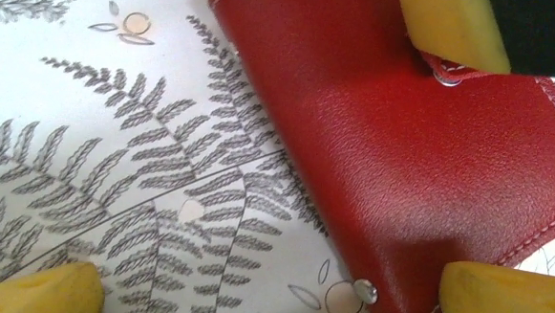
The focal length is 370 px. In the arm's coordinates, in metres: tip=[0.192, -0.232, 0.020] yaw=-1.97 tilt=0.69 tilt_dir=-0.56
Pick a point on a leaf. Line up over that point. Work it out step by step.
Leaf: pixel (304, 294)
Spot straight below the gripper: (279, 274)
Gap right in the image ≈ 0.006 m
Gap up in the image ≈ -0.005 m
Image right, in the arm's axes = (cos(yaw), sin(yaw)) = (cos(-1.97), sin(-1.97)) = (-0.389, -0.921)
Image up, in the arm's axes = (-sin(yaw), cos(yaw)) = (0.921, -0.389)
Move = gap right · image right + gap up · image up = 0.006 · (-0.389, -0.921) + (-0.005) · (0.921, -0.389) = (-0.007, -0.004) m
Goal = tip + move = (0.192, -0.232) + (-0.007, -0.004) = (0.185, -0.236) m
Distance to move = √((-0.007)² + (-0.004)²) = 0.008 m
Already lined up (within 0.02 m)? 0.008 < 0.02, so yes
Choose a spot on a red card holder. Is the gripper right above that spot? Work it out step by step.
Red card holder: pixel (427, 174)
Spot straight below the gripper: (279, 274)
Gap right in the image ≈ 0.038 m
Gap up in the image ≈ 0.026 m
Image right, in the arm's axes = (cos(yaw), sin(yaw)) = (cos(-1.97), sin(-1.97)) = (-0.389, -0.921)
Image up, in the arm's axes = (-sin(yaw), cos(yaw)) = (0.921, -0.389)
Move = gap right · image right + gap up · image up = 0.038 · (-0.389, -0.921) + 0.026 · (0.921, -0.389) = (0.009, -0.045) m
Goal = tip + move = (0.192, -0.232) + (0.009, -0.045) = (0.201, -0.277) m
Distance to move = √(0.009² + (-0.045)²) = 0.046 m
Lined up (within 0.02 m)? 0.046 ≥ 0.02, so no
